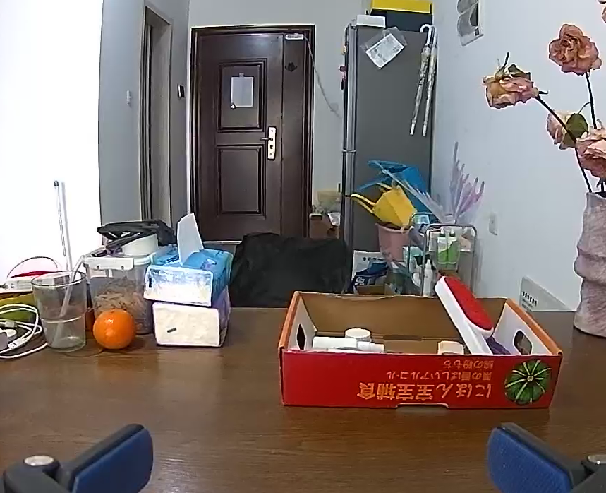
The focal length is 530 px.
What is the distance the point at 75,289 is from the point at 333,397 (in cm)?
41.5

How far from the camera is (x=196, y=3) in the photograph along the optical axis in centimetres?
466.6

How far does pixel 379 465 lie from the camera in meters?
0.467

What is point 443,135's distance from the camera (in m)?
2.991

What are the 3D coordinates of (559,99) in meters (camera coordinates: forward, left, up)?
(1.513, -0.812, 0.488)

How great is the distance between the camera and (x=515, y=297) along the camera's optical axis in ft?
6.132

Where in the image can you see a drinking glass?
(59,311)

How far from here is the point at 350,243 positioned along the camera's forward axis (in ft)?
11.369

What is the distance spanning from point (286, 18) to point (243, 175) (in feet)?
5.189

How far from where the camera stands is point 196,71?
483.4 cm

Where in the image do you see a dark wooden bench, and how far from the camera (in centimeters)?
[254,450], 49.2 centimeters

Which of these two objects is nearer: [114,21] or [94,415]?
[94,415]

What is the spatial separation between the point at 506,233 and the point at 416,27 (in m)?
1.814

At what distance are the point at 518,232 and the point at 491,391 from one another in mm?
1458

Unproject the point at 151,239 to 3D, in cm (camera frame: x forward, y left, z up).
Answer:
(79.6, 23.5, 1.4)

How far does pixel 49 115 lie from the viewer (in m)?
2.764

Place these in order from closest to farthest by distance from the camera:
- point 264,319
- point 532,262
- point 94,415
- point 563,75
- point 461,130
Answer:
point 94,415, point 264,319, point 563,75, point 532,262, point 461,130

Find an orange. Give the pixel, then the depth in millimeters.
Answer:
(113, 330), 716 millimeters

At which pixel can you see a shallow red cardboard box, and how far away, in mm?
(420, 378), 561 mm

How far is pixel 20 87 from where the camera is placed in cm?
272.5

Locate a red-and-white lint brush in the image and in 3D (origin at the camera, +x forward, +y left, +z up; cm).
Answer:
[466, 316], at (66.5, -21.4, -8.9)

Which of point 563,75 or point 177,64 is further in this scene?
point 177,64
